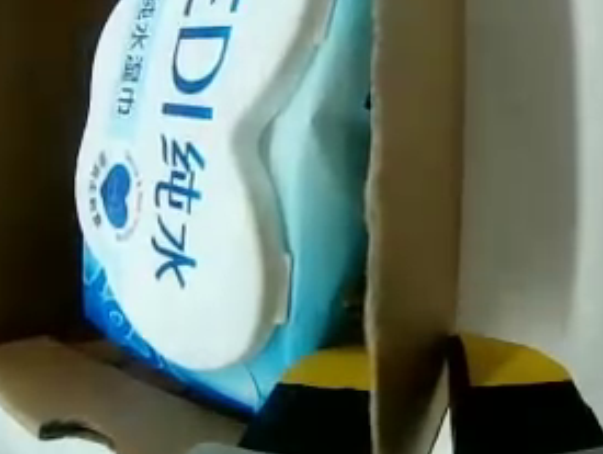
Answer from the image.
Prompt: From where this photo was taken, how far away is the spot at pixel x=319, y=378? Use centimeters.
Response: The depth is 9.2 centimeters.

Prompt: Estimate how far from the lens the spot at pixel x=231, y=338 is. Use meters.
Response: It's 0.099 meters away.

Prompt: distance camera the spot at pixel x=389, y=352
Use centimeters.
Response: Close to 7.6 centimeters.

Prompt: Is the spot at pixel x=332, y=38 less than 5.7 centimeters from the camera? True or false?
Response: False

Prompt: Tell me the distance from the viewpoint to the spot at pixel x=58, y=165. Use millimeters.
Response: Its depth is about 161 millimeters.

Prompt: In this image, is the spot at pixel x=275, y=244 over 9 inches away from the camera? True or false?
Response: False

